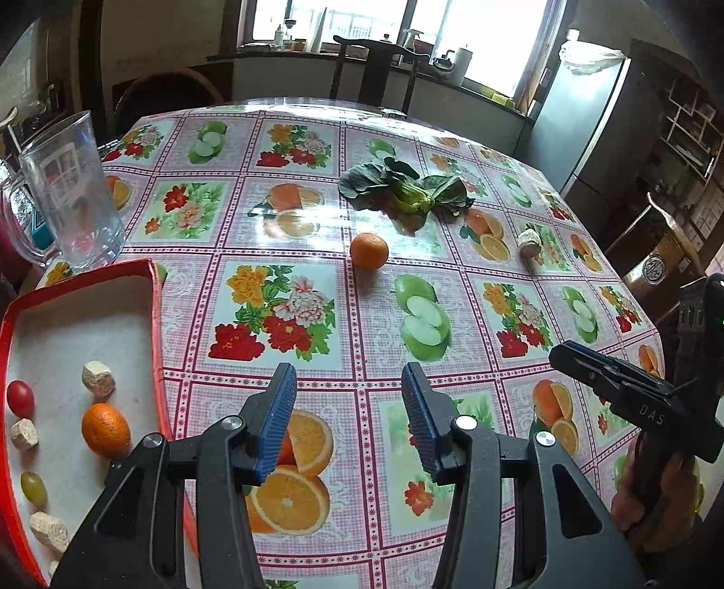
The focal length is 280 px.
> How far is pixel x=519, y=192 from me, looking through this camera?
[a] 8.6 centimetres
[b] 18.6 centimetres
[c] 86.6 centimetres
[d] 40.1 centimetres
d
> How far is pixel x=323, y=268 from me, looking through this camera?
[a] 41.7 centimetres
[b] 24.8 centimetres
b
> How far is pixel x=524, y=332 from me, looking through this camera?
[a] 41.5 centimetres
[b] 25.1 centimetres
b
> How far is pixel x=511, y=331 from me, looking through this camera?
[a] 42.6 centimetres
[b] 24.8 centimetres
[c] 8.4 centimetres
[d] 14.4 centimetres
b
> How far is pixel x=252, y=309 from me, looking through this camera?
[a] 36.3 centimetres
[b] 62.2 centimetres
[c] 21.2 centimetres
c
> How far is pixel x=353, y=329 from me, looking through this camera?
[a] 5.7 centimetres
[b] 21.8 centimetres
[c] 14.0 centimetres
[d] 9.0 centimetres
b
